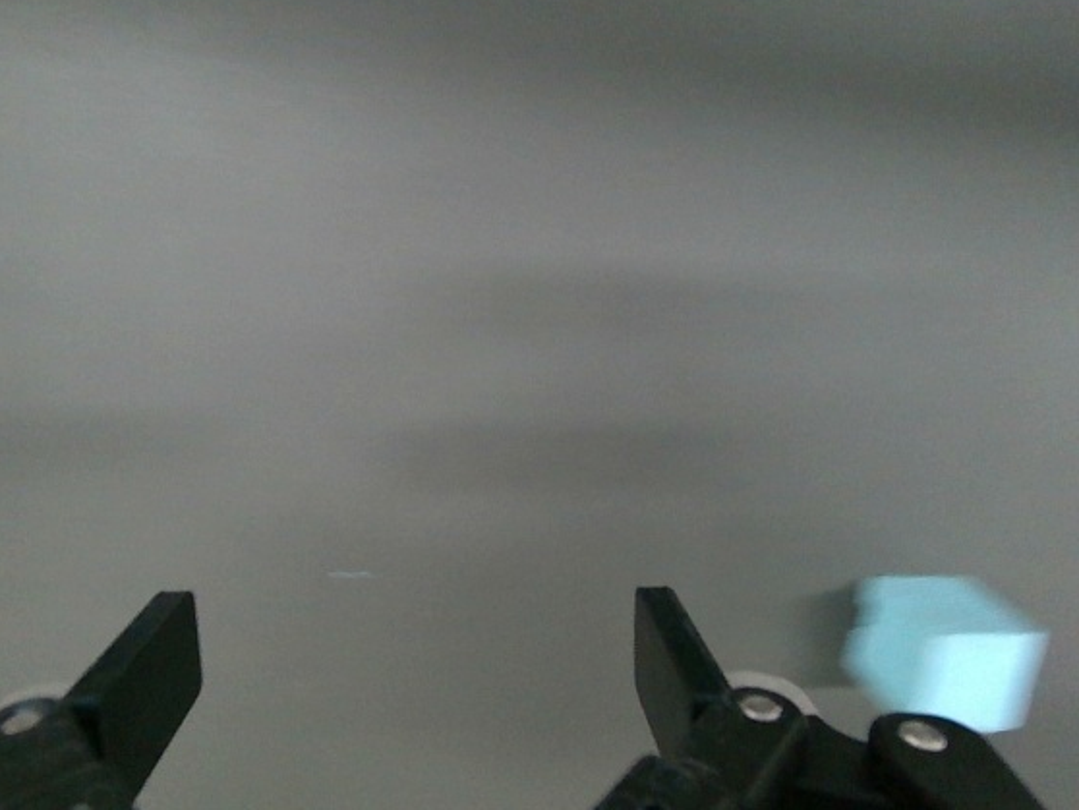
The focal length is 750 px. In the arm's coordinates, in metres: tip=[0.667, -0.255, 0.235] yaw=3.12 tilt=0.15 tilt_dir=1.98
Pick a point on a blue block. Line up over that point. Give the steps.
Blue block: at (938, 646)
Where the gripper would land: (416, 371)
Offset right in the image ≈ 0.276 m
Offset up in the image ≈ -0.152 m
Image right, in the arm's axes = (cos(yaw), sin(yaw)) = (cos(3.12), sin(3.12)) = (-1.000, 0.022)
Image up, in the arm's axes = (-sin(yaw), cos(yaw)) = (-0.022, -1.000)
Move = offset right · image right + offset up · image up = 0.276 · (-1.000, 0.022) + (-0.152) · (-0.022, -1.000) = (-0.273, 0.158) m
Goal = tip + move = (0.667, -0.255) + (-0.273, 0.158) = (0.394, -0.097) m
Length of the move = √((-0.273)² + 0.158²) = 0.315 m
Lined up already (within 0.02 m)? 0.315 ≥ 0.02, so no
